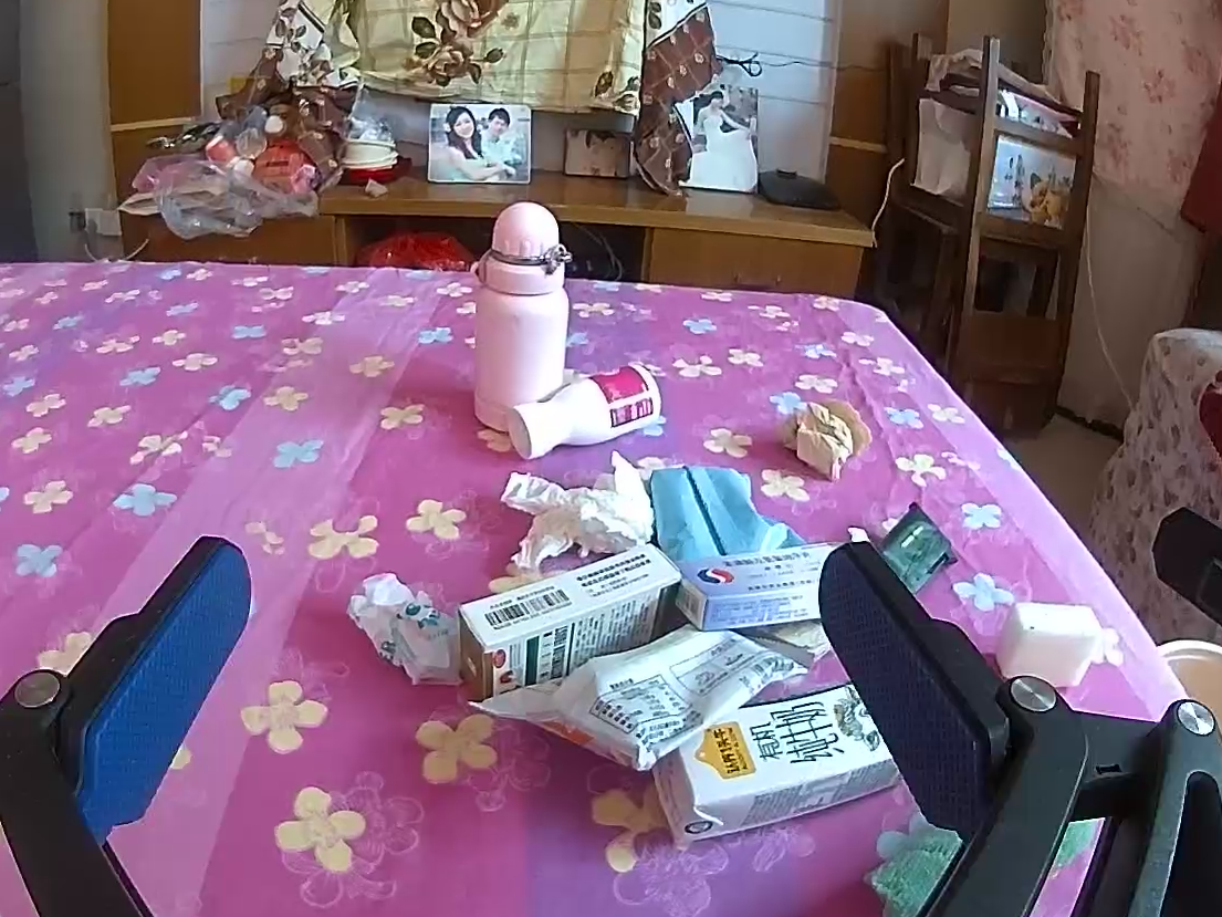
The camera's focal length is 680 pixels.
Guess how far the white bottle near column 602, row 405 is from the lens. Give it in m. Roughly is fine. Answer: Approx. 0.49 meters.
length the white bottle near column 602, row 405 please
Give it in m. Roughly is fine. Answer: Approx. 0.12 meters.
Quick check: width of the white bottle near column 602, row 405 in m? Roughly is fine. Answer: Approx. 0.05 meters.
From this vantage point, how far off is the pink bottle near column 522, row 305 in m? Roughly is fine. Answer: Approx. 0.48 meters.
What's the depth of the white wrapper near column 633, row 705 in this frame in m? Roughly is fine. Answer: Approx. 0.23 meters.
